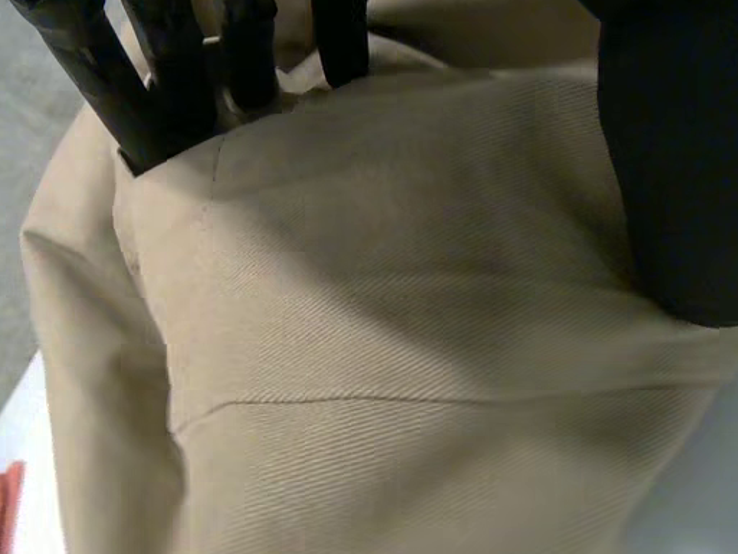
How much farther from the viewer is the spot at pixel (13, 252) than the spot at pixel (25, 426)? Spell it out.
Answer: Nine centimetres
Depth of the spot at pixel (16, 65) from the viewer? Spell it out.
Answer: Sixty centimetres
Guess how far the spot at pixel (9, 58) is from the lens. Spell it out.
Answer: Fifty-nine centimetres
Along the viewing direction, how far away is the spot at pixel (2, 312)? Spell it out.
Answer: Sixty-two centimetres
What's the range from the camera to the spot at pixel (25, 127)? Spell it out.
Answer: Sixty-one centimetres
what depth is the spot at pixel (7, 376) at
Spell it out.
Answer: Sixty-four centimetres
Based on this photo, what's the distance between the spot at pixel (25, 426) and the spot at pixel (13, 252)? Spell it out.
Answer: Twenty-one centimetres
